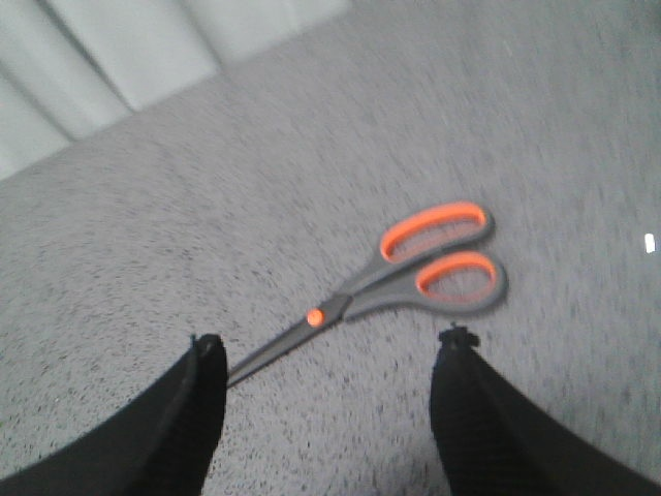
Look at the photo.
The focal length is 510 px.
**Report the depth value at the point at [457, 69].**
Depth: 0.393m.

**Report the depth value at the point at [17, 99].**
Depth: 0.486m.

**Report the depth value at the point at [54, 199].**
Depth: 0.481m.

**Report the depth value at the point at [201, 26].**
Depth: 0.520m.

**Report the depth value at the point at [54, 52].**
Depth: 0.465m.

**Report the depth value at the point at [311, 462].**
Depth: 0.255m.

